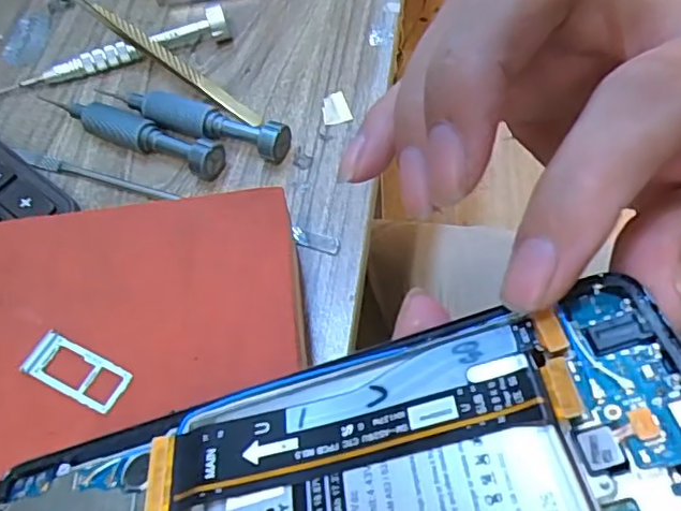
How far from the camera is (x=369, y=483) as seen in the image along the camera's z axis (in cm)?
12.0

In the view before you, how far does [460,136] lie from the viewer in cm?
13.2

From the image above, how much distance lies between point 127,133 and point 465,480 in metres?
0.242

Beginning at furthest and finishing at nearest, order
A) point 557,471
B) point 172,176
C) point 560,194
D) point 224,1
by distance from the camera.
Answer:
1. point 224,1
2. point 172,176
3. point 560,194
4. point 557,471

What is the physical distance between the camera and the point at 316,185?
11.38 inches

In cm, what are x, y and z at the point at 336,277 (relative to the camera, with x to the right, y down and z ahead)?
(-0.2, 0.9, 26.2)

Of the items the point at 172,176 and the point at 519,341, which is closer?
the point at 519,341

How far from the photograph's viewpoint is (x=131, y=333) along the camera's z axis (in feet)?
0.683

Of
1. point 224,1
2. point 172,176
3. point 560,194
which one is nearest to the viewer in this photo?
point 560,194

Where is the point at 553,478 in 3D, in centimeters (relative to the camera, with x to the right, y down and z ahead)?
(3.7, 3.8, 10.8)

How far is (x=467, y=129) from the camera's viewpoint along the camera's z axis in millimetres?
131

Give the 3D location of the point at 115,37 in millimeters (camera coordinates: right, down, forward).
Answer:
(-120, -116, 336)

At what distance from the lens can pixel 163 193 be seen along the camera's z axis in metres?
0.290

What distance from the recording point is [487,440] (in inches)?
4.61

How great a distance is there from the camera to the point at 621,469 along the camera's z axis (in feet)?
0.354

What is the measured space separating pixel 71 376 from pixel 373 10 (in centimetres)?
25.1

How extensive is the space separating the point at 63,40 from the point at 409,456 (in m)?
0.333

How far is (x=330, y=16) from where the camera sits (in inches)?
13.68

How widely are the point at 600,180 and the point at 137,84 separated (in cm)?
27.4

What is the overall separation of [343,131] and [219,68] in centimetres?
8.2

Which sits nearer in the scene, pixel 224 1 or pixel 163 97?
pixel 163 97

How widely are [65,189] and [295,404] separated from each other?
0.685 ft

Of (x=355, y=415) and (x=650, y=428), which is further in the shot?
(x=355, y=415)
